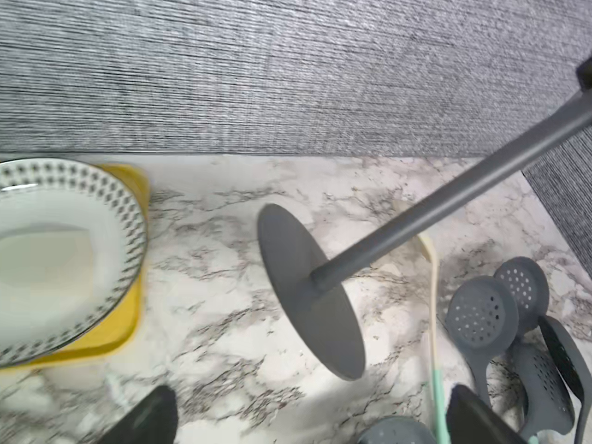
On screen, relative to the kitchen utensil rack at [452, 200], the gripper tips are lower.
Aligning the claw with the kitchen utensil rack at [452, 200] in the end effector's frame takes 9.7 cm right and 0.8 cm up.
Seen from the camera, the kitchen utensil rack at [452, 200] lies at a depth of 20.5 cm.
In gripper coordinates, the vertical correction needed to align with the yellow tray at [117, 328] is 13.7 cm down.
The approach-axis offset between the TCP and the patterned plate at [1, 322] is 14.7 cm.
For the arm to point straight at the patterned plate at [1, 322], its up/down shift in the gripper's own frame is 11.0 cm down.
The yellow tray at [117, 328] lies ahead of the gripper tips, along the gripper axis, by 16.8 cm.
